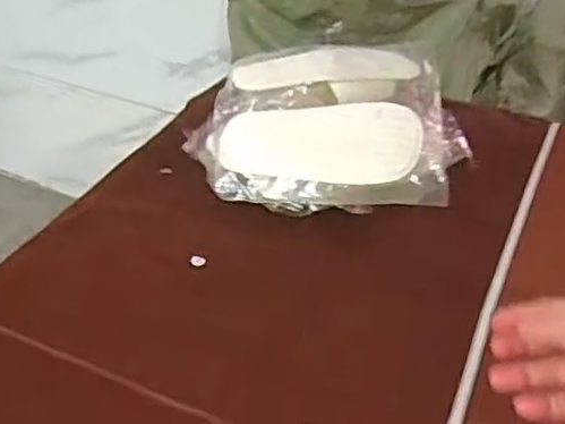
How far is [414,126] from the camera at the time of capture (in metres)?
0.76

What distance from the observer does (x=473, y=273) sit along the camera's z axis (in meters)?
0.72

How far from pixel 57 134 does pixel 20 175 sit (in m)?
0.22

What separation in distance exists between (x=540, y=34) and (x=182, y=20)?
36.60 inches

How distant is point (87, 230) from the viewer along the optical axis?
732 mm

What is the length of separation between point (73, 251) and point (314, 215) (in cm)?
25.8

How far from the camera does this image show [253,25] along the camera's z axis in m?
1.41

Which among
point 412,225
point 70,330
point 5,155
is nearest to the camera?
point 70,330

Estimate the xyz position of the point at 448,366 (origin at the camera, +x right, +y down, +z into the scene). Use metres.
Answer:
(0.152, 0.142, 0.627)

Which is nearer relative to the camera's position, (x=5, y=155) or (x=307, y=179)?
(x=307, y=179)

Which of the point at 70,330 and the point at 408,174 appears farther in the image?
the point at 408,174

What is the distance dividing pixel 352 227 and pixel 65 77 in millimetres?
1407

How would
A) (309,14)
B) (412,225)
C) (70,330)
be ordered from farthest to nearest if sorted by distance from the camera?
(309,14) > (412,225) > (70,330)

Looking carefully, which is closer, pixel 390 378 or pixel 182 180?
pixel 390 378

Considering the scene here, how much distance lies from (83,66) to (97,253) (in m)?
1.32

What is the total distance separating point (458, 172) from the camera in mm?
865

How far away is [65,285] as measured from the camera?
0.67 metres

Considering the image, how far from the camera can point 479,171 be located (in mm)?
858

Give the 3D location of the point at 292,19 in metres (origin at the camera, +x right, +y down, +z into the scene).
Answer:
(0.022, -0.403, 1.452)

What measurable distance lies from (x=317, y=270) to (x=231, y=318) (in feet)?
0.35

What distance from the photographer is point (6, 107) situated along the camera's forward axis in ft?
6.79

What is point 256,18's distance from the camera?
1.40 metres

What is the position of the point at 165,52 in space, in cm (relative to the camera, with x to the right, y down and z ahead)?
(-29.4, -40.2, 176.7)
